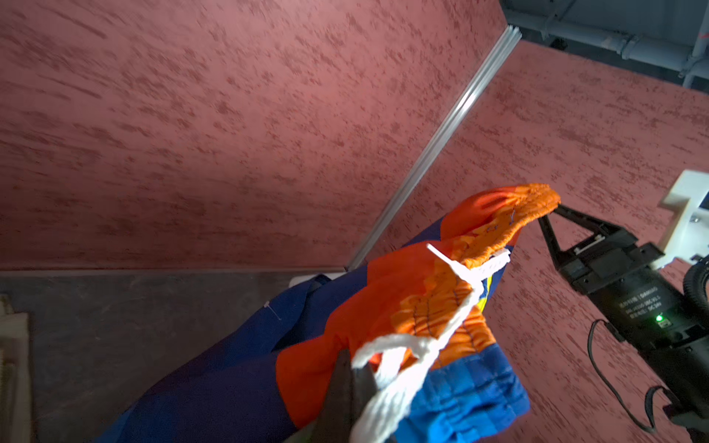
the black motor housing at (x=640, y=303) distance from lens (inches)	8.6
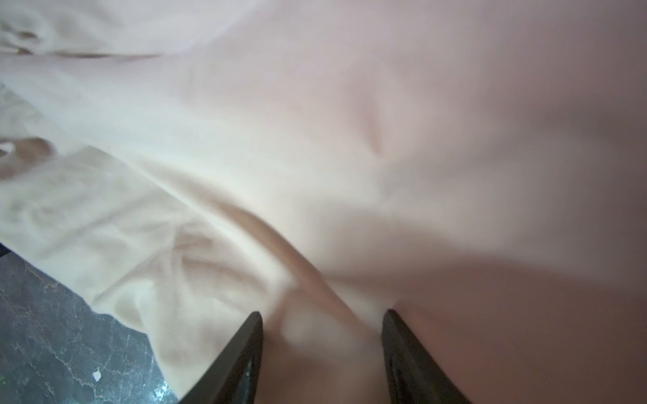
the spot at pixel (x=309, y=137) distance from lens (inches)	3.8
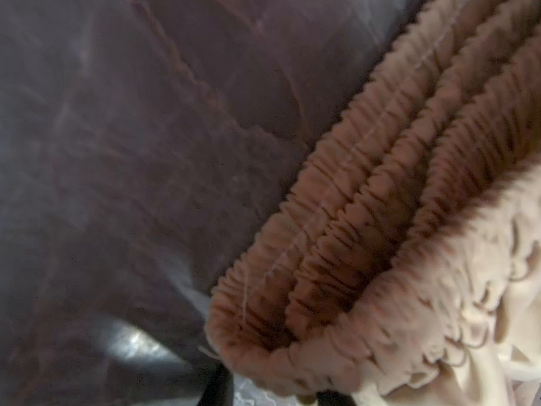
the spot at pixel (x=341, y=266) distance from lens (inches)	3.3
